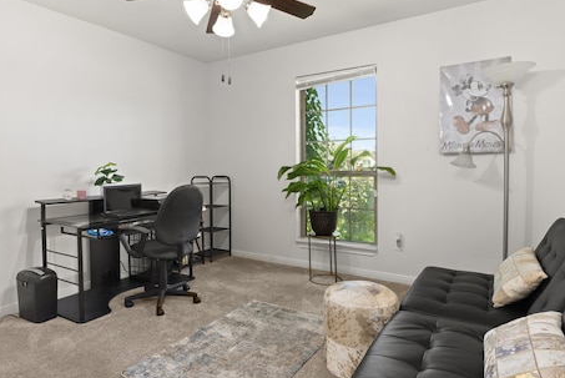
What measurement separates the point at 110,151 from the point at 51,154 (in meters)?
0.59

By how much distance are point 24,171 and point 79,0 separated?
1.50 metres

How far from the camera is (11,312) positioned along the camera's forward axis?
118 inches

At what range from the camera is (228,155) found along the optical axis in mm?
4908

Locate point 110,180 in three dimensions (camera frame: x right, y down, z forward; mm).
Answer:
(-1648, -86, 3519)

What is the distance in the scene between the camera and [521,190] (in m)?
3.26

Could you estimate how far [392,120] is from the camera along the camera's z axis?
3.80 metres

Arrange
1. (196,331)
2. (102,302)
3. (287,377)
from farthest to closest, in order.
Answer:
(102,302) > (196,331) > (287,377)

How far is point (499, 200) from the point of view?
335cm

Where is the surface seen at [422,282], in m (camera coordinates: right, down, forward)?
(0.89, 0.60, 2.48)

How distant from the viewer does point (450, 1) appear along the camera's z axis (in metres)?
3.28

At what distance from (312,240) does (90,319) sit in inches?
94.8

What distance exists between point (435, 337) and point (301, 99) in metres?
3.22

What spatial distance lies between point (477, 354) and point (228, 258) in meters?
3.51

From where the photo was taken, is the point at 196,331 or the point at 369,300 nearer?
the point at 369,300

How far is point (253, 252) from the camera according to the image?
4805mm

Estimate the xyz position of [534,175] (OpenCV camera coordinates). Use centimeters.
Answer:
(208, -12, 321)

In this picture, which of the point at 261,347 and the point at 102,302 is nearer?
the point at 261,347

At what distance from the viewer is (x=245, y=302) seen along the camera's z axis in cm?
328

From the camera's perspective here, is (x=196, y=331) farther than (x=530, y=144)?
No

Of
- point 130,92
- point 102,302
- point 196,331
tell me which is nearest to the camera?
point 196,331

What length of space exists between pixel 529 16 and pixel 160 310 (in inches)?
151

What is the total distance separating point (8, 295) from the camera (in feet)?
9.82
